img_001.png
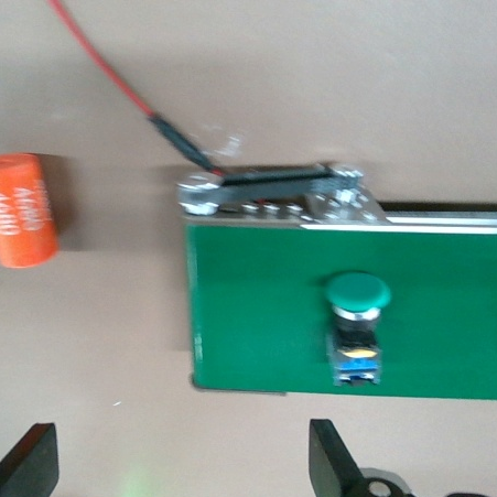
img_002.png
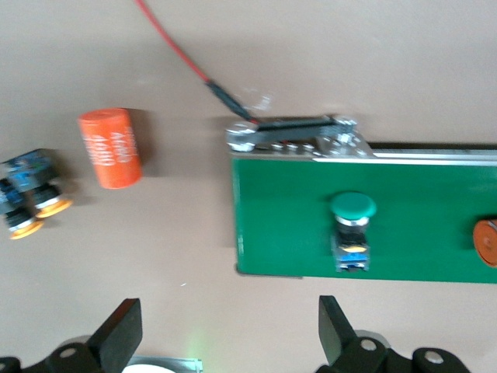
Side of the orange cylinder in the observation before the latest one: left.
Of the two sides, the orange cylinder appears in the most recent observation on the left.
